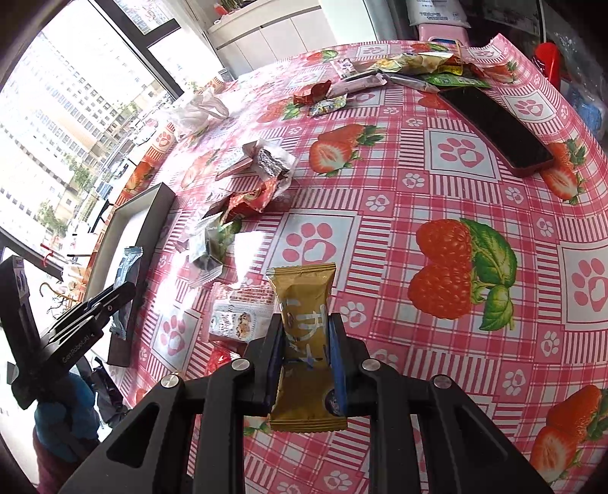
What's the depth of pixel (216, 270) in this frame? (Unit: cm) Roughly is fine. 21
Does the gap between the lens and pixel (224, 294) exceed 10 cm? Yes
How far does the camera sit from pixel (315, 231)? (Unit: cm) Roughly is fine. 19
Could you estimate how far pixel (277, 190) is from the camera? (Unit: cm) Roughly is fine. 21
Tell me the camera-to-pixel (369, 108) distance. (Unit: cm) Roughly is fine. 24
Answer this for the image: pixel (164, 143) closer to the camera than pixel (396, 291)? No
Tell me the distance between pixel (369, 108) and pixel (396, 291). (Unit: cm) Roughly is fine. 23
